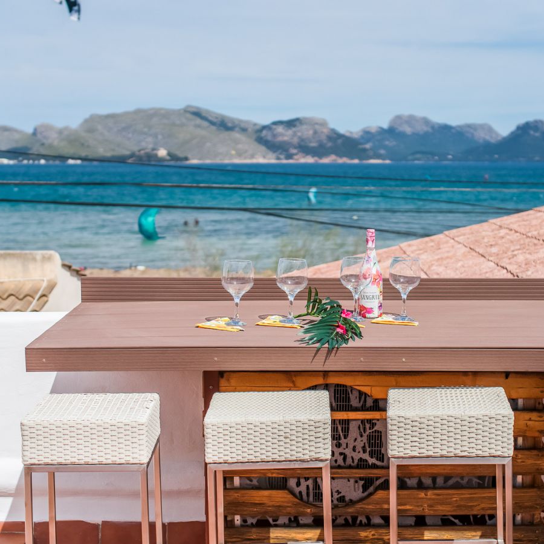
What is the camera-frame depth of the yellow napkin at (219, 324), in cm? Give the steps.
Edge pixels: (196, 324), (243, 329)
Real size across the line of sight ~ 12.9 cm
Apparent size = sqrt((243 - 196)**2 + (329 - 324)**2) = 47 px
Focal length ~ 790 px
Depth = focal length * real size / apparent size = 790 * 12.9 / 47 = 216.8 cm
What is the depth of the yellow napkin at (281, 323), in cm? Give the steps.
Edge pixels: (256, 322), (302, 326)
Real size across the line of sight ~ 12.6 cm
Apparent size = sqrt((302 - 256)**2 + (326 - 322)**2) = 46 px
Depth = focal length * real size / apparent size = 790 * 12.6 / 46 = 216.4 cm
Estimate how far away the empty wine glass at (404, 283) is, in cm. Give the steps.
Edge pixels: (404, 255), (404, 321)
Real size across the line of sight ~ 18.3 cm
Apparent size = 321 - 255 = 66 px
Depth = focal length * real size / apparent size = 790 * 18.3 / 66 = 219.0 cm
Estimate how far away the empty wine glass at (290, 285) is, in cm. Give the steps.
Edge pixels: (291, 258), (291, 324)
Real size across the line of sight ~ 18.4 cm
Apparent size = 324 - 258 = 66 px
Depth = focal length * real size / apparent size = 790 * 18.4 / 66 = 220.2 cm
